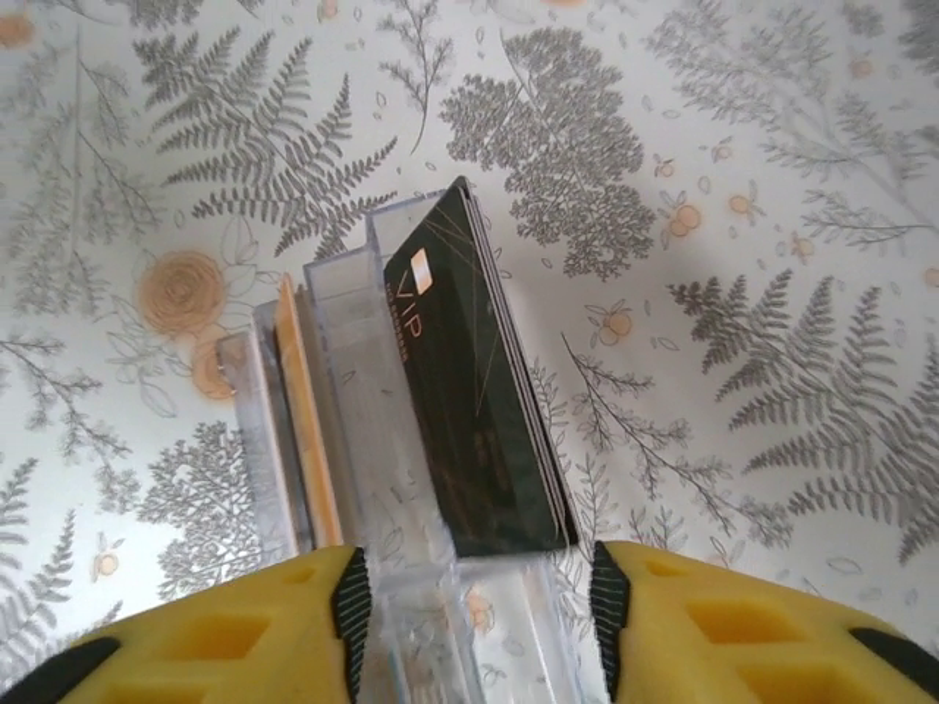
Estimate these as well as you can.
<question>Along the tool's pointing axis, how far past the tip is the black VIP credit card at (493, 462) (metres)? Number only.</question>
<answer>0.043</answer>
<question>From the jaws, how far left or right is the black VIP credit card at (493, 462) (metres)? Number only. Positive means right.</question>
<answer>0.004</answer>
